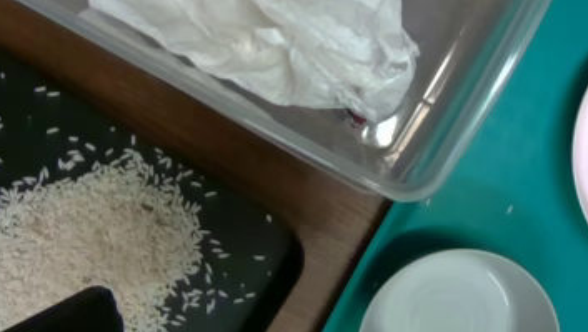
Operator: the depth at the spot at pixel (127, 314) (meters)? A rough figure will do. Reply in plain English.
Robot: Somewhere near 0.36 meters.
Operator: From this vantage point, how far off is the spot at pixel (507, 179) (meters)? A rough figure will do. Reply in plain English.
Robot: Approximately 0.34 meters.
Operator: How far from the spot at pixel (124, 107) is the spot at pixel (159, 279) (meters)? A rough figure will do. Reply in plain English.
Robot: Close to 0.11 meters.
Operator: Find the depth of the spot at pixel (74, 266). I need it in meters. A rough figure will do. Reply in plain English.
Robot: The spot at pixel (74, 266) sits about 0.36 meters away.
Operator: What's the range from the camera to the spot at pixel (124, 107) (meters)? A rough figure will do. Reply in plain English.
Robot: About 0.35 meters from the camera.
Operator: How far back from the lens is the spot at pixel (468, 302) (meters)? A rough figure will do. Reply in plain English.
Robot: Looks like 0.35 meters.
